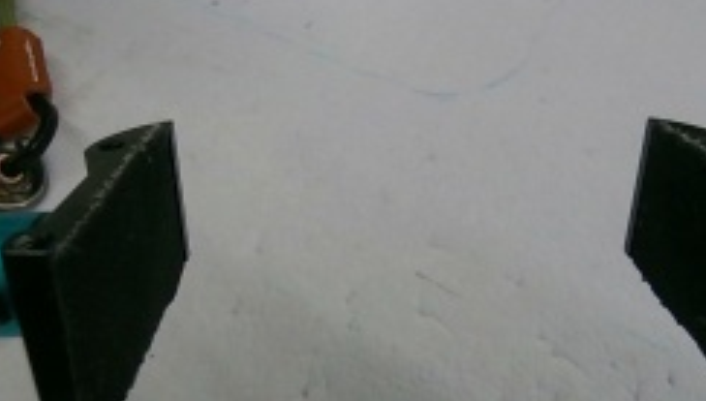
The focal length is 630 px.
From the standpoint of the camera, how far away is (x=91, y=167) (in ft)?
0.30

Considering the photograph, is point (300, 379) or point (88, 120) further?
point (88, 120)

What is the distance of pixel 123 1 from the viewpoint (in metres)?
0.24

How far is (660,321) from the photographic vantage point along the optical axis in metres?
0.16

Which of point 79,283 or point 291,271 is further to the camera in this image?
point 291,271

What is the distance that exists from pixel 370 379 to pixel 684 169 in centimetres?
8.3

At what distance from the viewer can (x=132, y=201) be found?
9.1 cm

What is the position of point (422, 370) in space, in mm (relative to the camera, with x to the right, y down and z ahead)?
(16, 40, 148)

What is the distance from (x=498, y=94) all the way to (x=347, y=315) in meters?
0.10

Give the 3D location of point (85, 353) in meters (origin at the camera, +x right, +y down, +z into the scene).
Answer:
(-0.032, 0.018, 0.076)

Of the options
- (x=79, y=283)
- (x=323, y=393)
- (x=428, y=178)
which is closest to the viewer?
(x=79, y=283)

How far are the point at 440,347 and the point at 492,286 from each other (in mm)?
23

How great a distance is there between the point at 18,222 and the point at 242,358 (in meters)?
0.08

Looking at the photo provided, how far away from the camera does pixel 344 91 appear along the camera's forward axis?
0.21 meters

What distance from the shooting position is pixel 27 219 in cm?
8.4

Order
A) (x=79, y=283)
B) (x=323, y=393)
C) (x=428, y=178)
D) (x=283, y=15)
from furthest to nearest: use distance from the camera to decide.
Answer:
1. (x=283, y=15)
2. (x=428, y=178)
3. (x=323, y=393)
4. (x=79, y=283)

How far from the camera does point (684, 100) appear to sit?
0.702 feet

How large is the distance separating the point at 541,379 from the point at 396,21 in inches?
5.59

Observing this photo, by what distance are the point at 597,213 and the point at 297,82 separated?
10.3 cm

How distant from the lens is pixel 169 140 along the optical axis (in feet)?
0.35

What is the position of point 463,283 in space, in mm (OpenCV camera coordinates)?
(29, 21, 164)

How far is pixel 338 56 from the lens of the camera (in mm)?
220

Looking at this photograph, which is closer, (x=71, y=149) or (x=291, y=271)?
(x=291, y=271)
